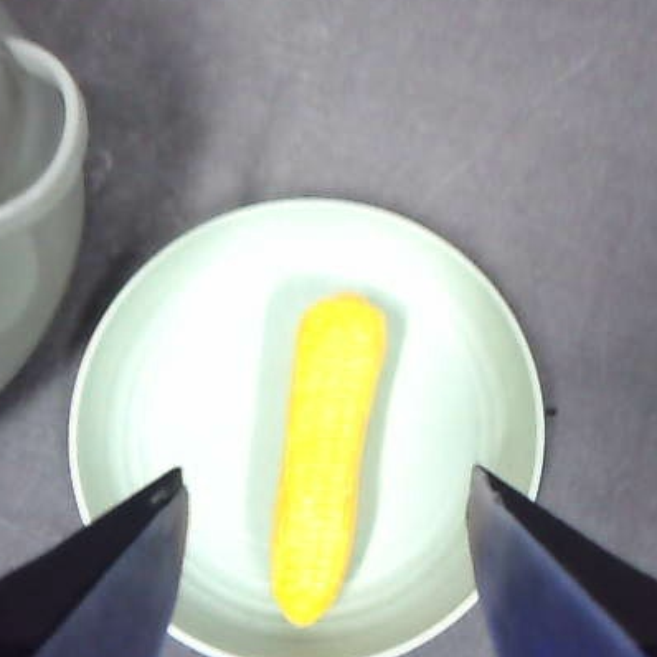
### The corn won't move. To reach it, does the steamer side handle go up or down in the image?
down

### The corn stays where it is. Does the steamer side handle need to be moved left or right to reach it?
right

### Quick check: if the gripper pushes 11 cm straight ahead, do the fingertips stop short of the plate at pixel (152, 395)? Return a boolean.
true

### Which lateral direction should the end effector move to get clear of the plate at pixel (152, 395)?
right

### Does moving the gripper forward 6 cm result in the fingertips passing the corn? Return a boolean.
false

